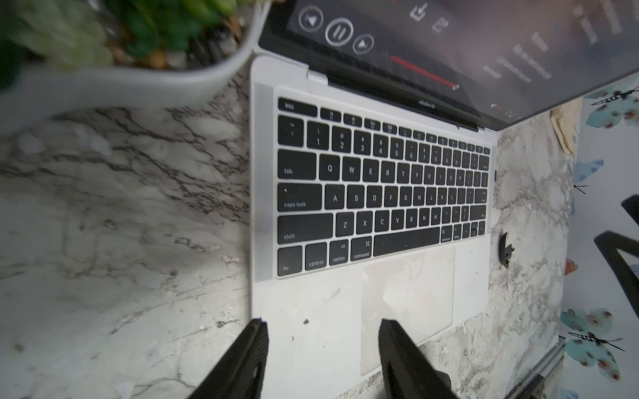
- How far from the camera would you say pixel (x=468, y=217) is (inches)? Tell me briefly.
- Depth: 10.4 inches.
- What distance separates pixel (x=412, y=204) from pixel (x=391, y=164) (inches)? Tell me briefly.
- Best guess: 1.8 inches.
- Pixel (x=475, y=180) or pixel (x=147, y=135), farther from camera? Tell me briefly.
- Probably pixel (x=475, y=180).
- Camera distance of pixel (x=65, y=337) (inches)? Tell me briefly.
- Roughly 3.8 inches.
- How far does pixel (x=391, y=164) lie from the point of view of this shot (inches)? Tell me briefly.
- I'd estimate 7.4 inches.
- Can you tell how far pixel (x=451, y=284) is from the camera (inches)? Tell me briefly.
- Depth: 9.8 inches.
